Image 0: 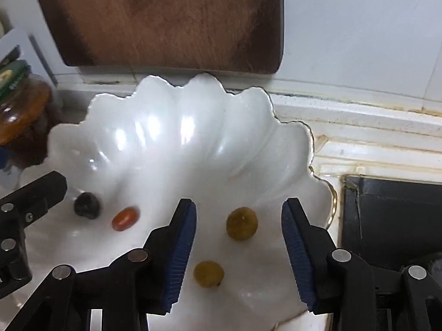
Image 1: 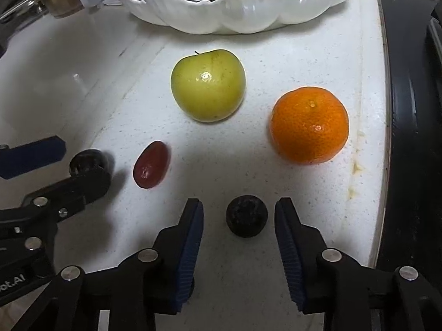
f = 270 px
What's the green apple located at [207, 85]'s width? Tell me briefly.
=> Just about 4.6 centimeters.
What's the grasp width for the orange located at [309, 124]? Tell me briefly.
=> Somewhere near 4.5 centimeters.
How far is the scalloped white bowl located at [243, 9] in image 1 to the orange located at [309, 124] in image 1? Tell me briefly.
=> Somewhere around 9.6 centimeters.
